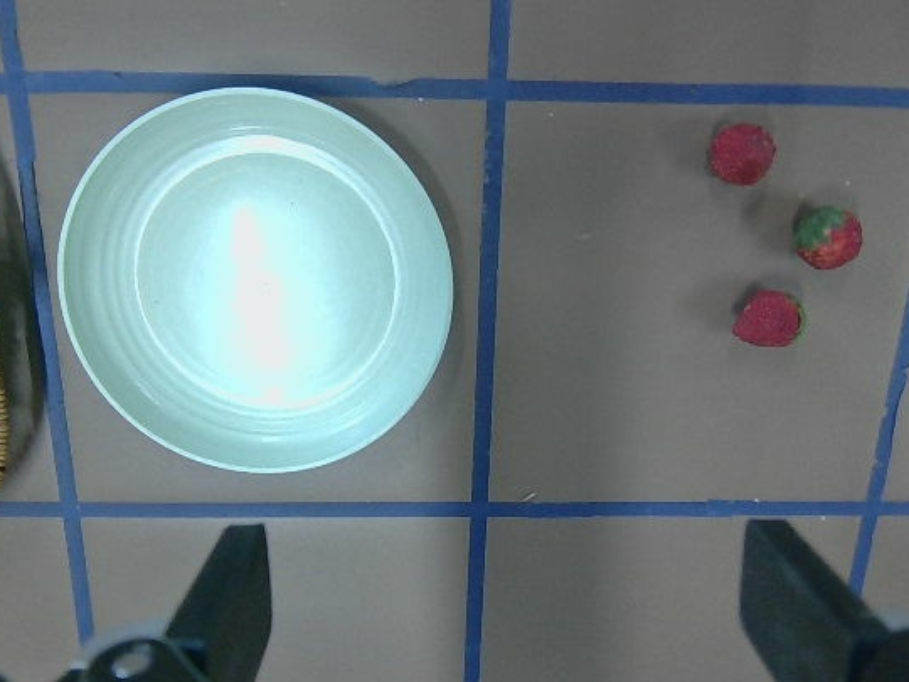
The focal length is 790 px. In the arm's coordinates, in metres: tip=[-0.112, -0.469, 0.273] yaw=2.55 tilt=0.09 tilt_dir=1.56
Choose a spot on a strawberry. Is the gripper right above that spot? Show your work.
Strawberry: at (773, 315)
Spot straight below the gripper: (453, 277)
Gap right in the image ≈ 0.165 m
Gap up in the image ≈ -0.021 m
Image right, in the arm's axes = (cos(yaw), sin(yaw)) = (cos(2.55), sin(2.55)) = (-0.830, 0.558)
Image up, in the arm's axes = (-sin(yaw), cos(yaw)) = (-0.558, -0.830)
Move = gap right · image right + gap up · image up = 0.165 · (-0.830, 0.558) + (-0.021) · (-0.558, -0.830) = (-0.125, 0.110) m
New position = tip + move = (-0.112, -0.469) + (-0.125, 0.110) = (-0.237, -0.359) m
Length of the move = √((-0.125)² + 0.110²) = 0.167 m
Lined up (within 0.02 m)? 0.167 ≥ 0.02, so no
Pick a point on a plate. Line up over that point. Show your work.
Plate: at (256, 273)
Spot straight below the gripper: (453, 277)
Gap right in the image ≈ -0.103 m
Gap up in the image ≈ 0.006 m
Image right, in the arm's axes = (cos(yaw), sin(yaw)) = (cos(2.55), sin(2.55)) = (-0.830, 0.558)
Image up, in the arm's axes = (-sin(yaw), cos(yaw)) = (-0.558, -0.830)
Move = gap right · image right + gap up · image up = -0.103 · (-0.830, 0.558) + 0.006 · (-0.558, -0.830) = (0.082, -0.062) m
New position = tip + move = (-0.112, -0.469) + (0.082, -0.062) = (-0.030, -0.531) m
Length of the move = √(0.082² + (-0.062)²) = 0.103 m
Lined up before moving (within 0.02 m)? 0.103 ≥ 0.02, so no
